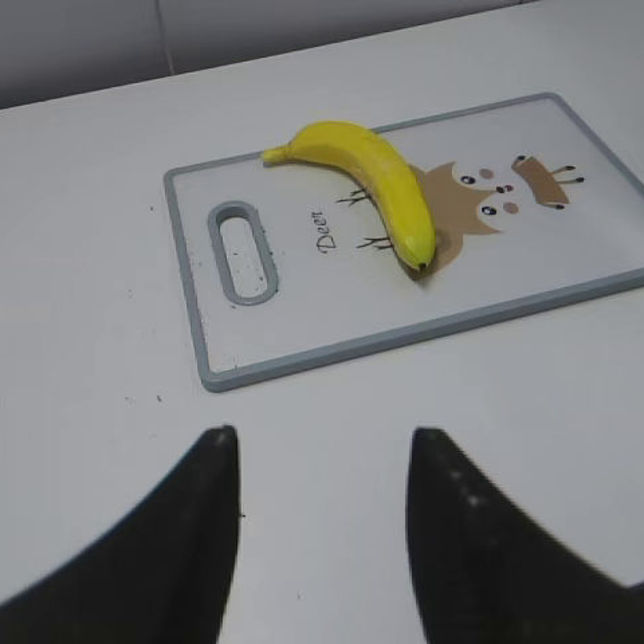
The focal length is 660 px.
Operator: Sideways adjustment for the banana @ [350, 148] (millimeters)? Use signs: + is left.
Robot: -26
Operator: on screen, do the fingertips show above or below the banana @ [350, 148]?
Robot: below
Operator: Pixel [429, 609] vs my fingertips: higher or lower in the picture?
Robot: lower
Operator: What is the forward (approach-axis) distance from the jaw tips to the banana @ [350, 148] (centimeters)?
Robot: 42
